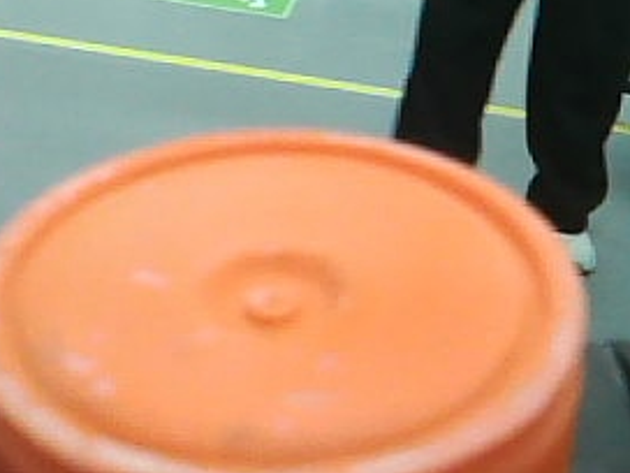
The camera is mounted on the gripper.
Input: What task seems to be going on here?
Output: Unclear; no task is evident.
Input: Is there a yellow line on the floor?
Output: Yes, there is.
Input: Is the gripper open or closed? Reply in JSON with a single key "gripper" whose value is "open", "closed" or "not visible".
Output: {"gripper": "not visible"}
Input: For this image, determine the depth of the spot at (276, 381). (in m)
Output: approx. 0.076m
